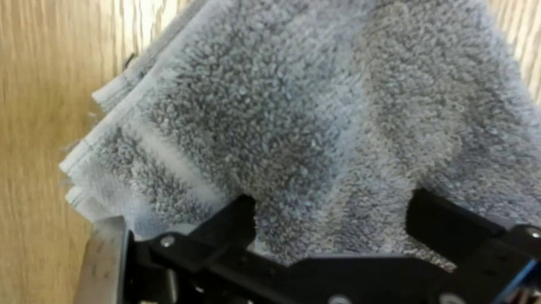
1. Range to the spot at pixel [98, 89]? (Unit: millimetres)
128 mm
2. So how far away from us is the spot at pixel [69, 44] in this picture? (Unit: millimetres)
122 mm
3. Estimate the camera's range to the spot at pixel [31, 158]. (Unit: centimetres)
13.4 cm
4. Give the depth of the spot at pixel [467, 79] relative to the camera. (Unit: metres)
0.129 m
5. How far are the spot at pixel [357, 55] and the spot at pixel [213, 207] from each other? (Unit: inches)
3.6 in
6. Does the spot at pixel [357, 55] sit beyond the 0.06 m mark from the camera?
Yes
